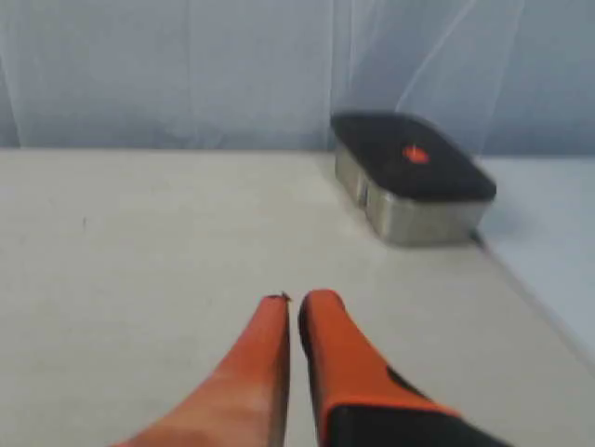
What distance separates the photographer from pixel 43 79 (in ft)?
2.049

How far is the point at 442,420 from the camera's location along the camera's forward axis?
0.064 meters

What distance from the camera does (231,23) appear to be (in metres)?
0.625

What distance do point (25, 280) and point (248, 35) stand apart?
0.416 meters

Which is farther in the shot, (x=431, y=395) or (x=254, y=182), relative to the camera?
(x=254, y=182)

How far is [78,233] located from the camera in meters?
0.464

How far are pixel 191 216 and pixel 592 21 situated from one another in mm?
659

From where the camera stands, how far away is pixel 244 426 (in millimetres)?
64

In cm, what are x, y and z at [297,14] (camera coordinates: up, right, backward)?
(25.9, 0.2, -63.1)

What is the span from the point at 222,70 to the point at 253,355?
616 mm

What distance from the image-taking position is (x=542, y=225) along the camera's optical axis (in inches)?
22.71

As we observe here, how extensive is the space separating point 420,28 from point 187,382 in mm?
563

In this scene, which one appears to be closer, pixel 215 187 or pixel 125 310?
pixel 125 310

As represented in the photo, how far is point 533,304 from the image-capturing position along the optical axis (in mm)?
446

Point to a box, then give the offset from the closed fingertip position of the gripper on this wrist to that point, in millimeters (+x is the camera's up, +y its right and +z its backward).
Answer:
[411, 178], offset (62, 124, -380)

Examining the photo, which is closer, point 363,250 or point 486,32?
point 363,250

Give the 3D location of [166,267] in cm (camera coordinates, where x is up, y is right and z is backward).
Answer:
(-6.0, -12.2, -43.3)

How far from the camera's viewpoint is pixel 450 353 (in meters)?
0.381
